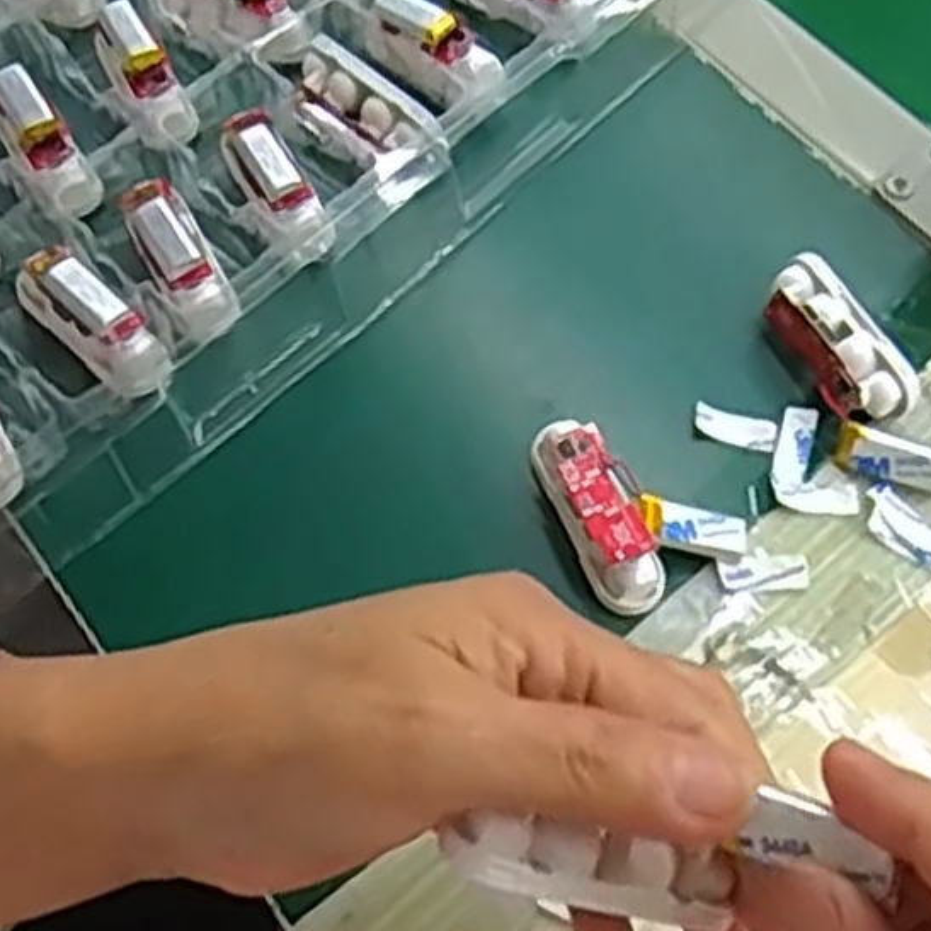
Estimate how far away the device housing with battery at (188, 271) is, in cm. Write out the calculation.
Opposite edges: (136, 184), (218, 335)
Actual size ≈ 5.6 cm
Size in the image = √((218 - 136)² + (335 - 184)²) = 172 px
Focal length ≈ 1270 px
Distance from the camera = focal length · actual size / size in the image = 1270 · 5.6 / 172 = 41.3 cm
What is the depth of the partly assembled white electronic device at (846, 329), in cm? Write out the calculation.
Opposite edges: (778, 272), (897, 419)
Actual size ≈ 6.1 cm
Size in the image = √((897 - 778)² + (419 - 272)²) = 189 px
Distance from the camera = focal length · actual size / size in the image = 1270 · 6.1 / 189 = 41.0 cm
